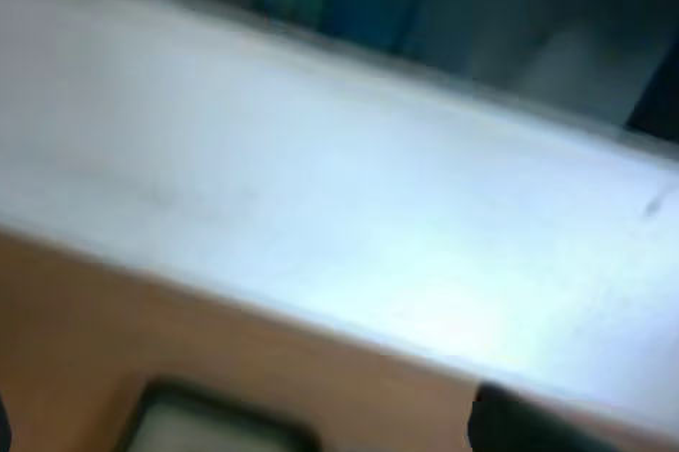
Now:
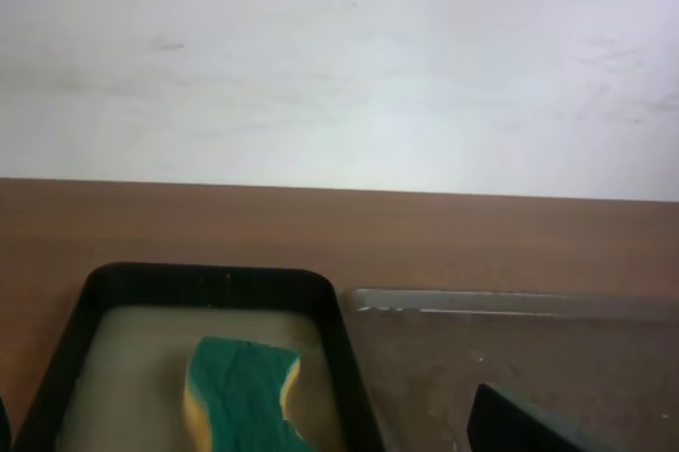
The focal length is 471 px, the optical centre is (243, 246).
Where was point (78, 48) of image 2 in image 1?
[180, 179]
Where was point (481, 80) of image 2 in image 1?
[490, 285]
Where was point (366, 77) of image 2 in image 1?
[396, 258]
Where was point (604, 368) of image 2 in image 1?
out of view
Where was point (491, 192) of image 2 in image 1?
[481, 374]
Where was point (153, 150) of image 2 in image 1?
[212, 266]
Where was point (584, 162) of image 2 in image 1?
[566, 372]
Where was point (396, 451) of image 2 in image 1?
out of view
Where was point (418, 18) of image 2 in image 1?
[447, 227]
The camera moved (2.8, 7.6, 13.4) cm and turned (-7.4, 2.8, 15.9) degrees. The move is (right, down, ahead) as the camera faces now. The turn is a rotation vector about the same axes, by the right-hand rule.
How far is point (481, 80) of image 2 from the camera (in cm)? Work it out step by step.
Match in image 1: (490, 285)
Lens distortion: small
With the camera's turn undone = (490, 285) rotated by (7.4, -2.8, -15.9) degrees = (456, 160)
Parallax in y = 160 - 80 = 80 px
Pixels from centre = 160 - 246 = -86 px
Depth = (focal length * move down - pixels from centre * move ahead) / parallax = (471 * 7.6 - (-86) * 13.4) / 80 = (3579.6 - (-1152.4)) / 80 = 4732 / 80 = 59.1 cm
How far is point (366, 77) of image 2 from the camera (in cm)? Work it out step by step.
Match in image 1: (396, 258)
Lens distortion: small
With the camera's turn undone = (396, 258) rotated by (7.4, -2.8, -15.9) degrees = (362, 159)
Parallax in y = 159 - 77 = 82 px
Pixels from centre = 159 - 246 = -87 px
Depth = (focal length * move down - pixels from centre * move ahead) / parallax = (471 * 7.6 - (-87) * 13.4) / 82 = (3579.6 - (-1165.8)) / 82 = 4745.4 / 82 = 57.9 cm
